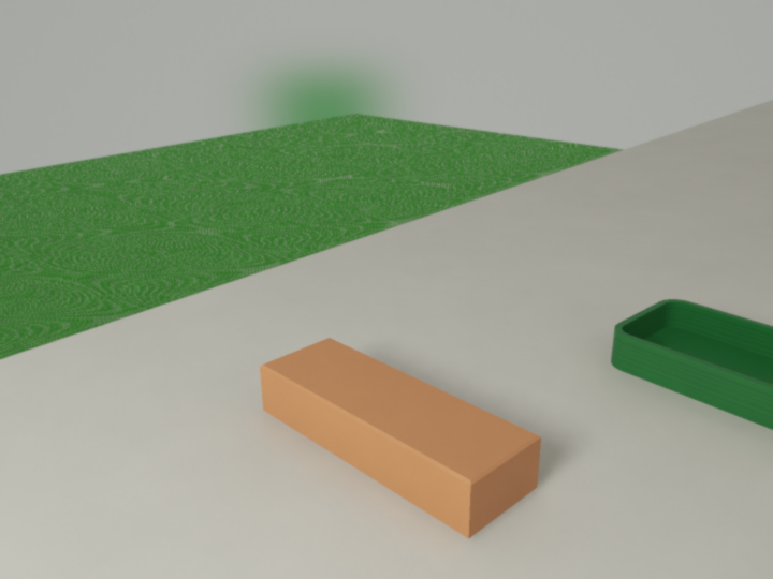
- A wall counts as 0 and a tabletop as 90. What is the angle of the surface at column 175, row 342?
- 90°
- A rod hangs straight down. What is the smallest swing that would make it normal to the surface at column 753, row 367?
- 0°
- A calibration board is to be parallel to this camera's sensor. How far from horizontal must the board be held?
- 68°
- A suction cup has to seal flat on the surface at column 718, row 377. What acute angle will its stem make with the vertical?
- 90°
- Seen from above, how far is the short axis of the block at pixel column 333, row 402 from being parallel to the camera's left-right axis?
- 44°
